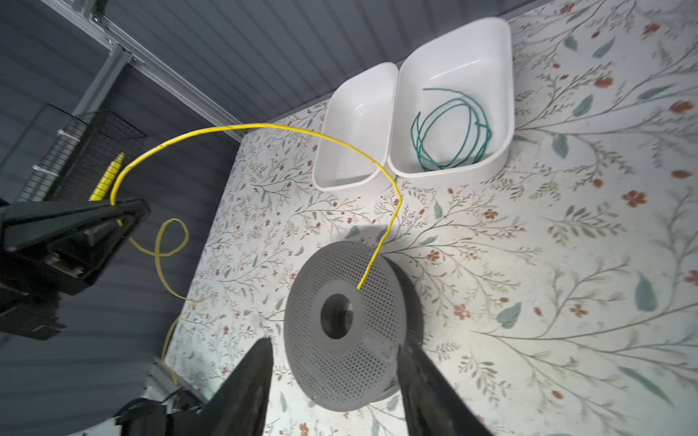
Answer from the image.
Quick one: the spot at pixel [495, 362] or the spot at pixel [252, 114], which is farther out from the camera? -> spot at pixel [252, 114]
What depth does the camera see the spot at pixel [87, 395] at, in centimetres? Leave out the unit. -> 59.3
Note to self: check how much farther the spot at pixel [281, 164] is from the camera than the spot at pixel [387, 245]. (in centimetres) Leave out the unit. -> 27.4
